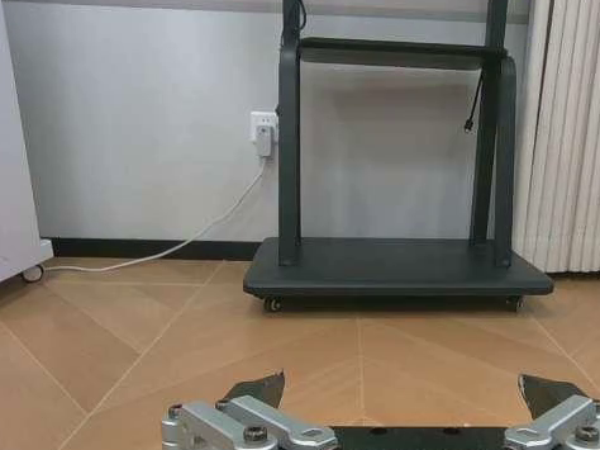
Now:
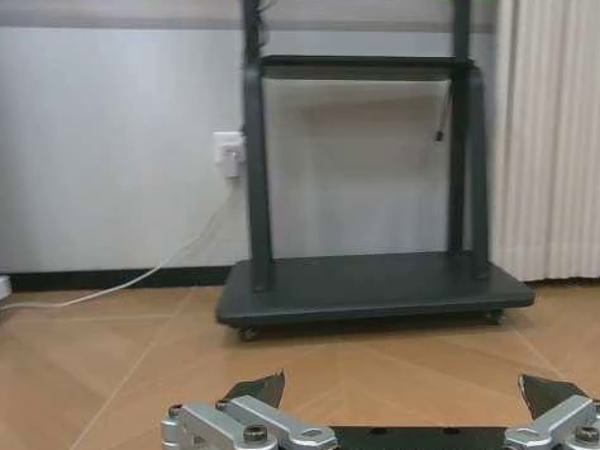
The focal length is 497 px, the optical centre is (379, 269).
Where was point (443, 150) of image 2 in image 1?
[472, 139]
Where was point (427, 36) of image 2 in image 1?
[462, 24]
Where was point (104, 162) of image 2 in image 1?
[145, 136]
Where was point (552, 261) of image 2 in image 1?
[574, 254]
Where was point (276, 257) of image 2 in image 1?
[304, 236]
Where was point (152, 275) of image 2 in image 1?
[185, 247]
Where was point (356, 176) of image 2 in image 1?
[385, 161]
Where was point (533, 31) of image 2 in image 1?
[568, 23]
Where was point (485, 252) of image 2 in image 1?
[508, 242]
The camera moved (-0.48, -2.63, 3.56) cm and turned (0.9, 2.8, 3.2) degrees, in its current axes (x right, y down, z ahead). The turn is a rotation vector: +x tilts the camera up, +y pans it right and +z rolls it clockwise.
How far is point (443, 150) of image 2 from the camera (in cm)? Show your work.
Match in image 1: (472, 139)
Lens distortion: small
Without the rotation = (472, 139) rotated by (-0.9, -2.8, -3.2) degrees = (440, 144)
Disparity in y = 144 − 150 = -6 px, too small to triangulate
Estimated depth ≈ 142.6 cm
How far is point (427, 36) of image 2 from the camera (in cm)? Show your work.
Match in image 1: (462, 24)
Lens distortion: small
Without the rotation = (462, 24) rotated by (-0.9, -2.8, -3.2) degrees = (423, 32)
Disparity in x = 423 − 427 = -4 px, too small to triangulate
Estimated depth ≈ 134.3 cm
